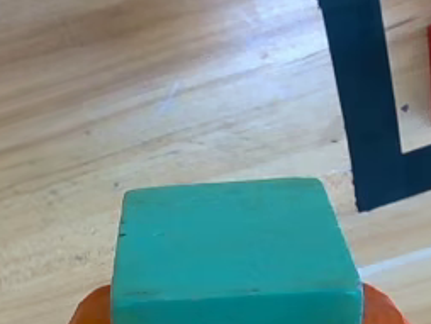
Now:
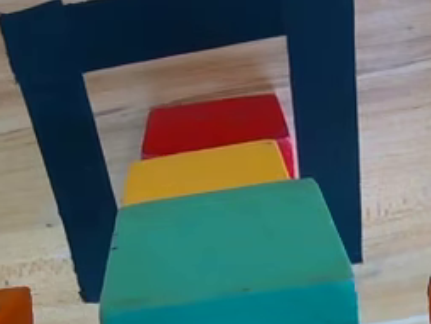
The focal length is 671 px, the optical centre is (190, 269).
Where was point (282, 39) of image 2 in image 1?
out of view
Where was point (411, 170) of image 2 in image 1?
out of view
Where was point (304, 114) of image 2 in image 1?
out of view
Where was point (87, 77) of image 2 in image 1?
out of view
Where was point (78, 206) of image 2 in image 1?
[363, 119]
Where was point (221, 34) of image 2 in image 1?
out of view
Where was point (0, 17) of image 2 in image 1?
out of view
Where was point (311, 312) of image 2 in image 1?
moved
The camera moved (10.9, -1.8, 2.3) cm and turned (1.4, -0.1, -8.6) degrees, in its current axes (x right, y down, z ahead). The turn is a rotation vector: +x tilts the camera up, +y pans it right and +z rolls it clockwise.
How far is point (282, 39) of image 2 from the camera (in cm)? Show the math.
Same point in image 1: out of view, so can't triangulate
Estimated depth ~ 19.7 cm
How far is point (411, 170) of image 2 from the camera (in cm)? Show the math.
Same point in image 1: out of view, so can't triangulate
Estimated depth ~ 21.9 cm
